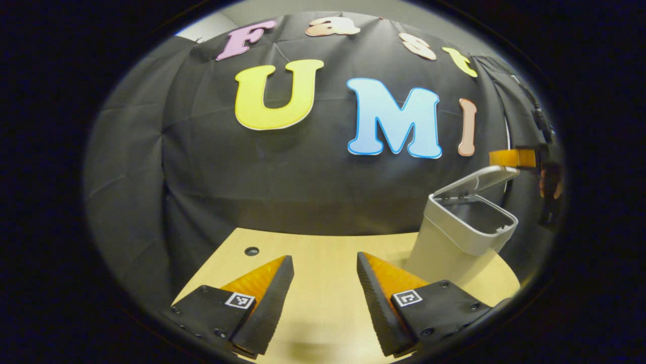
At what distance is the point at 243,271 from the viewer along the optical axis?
43.9 cm

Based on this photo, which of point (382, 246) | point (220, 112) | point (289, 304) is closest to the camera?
point (289, 304)

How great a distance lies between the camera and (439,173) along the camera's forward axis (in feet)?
1.818

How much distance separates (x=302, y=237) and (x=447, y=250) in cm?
57.1

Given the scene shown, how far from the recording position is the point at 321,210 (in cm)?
60.3

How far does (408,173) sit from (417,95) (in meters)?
0.364

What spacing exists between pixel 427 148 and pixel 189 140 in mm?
992

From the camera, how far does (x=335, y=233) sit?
25.42 inches

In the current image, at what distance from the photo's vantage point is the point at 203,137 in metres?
0.501

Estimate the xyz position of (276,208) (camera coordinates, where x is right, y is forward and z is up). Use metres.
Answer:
(-0.177, 0.600, -0.101)

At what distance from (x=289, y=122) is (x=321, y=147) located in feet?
0.482

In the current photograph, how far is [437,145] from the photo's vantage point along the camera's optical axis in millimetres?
513

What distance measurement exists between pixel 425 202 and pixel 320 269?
52.8 centimetres

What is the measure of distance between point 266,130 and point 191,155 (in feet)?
1.255

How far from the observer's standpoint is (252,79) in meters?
0.441

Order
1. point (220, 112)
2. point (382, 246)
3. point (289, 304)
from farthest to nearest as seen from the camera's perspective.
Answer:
point (382, 246) → point (220, 112) → point (289, 304)

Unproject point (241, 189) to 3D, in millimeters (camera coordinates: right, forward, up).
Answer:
(-313, 569, -19)

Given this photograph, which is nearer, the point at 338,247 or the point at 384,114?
the point at 384,114

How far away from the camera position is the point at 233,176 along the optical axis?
552mm

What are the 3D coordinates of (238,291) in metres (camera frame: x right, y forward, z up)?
(-0.055, 0.072, -0.078)

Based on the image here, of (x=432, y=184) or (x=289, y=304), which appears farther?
(x=432, y=184)

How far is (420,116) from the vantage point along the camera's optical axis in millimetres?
484
